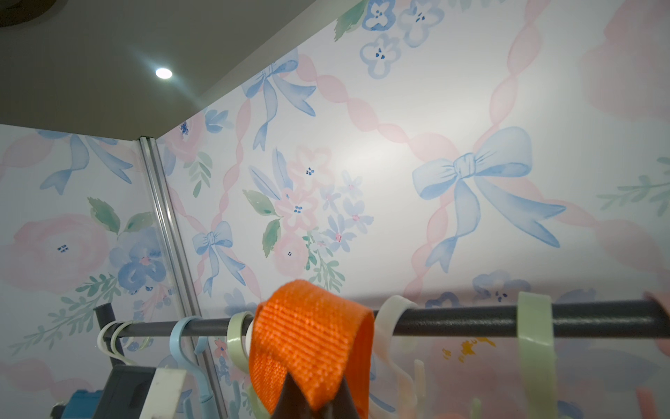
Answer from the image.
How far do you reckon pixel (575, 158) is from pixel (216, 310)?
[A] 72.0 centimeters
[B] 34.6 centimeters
[A]
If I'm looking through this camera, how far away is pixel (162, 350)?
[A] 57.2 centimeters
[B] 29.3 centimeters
[A]
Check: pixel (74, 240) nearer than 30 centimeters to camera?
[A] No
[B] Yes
[A]
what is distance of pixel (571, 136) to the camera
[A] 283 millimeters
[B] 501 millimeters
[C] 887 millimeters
[A]
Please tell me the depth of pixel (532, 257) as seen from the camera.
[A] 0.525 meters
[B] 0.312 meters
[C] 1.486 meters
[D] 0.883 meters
[B]
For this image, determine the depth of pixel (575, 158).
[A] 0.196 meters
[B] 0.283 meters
[B]
